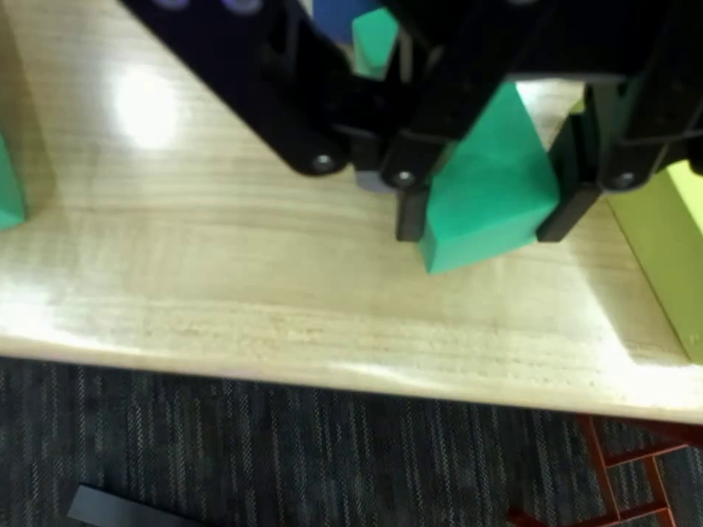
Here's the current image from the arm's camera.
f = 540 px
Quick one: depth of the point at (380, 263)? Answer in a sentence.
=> It's about 23.1 centimeters away.
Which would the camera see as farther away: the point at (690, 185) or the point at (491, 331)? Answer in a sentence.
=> The point at (491, 331) is further.
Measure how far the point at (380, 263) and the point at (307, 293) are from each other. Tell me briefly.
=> Roughly 3.4 centimeters in a straight line.
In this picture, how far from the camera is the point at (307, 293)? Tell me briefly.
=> Close to 22.9 centimeters.
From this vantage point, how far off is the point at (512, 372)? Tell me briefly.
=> Depth: 22.6 centimeters.
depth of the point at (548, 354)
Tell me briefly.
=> Roughly 22.7 centimeters.
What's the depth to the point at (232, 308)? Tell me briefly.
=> About 22.8 centimeters.
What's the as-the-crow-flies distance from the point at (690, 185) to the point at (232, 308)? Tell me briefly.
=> Roughly 18.5 centimeters in a straight line.
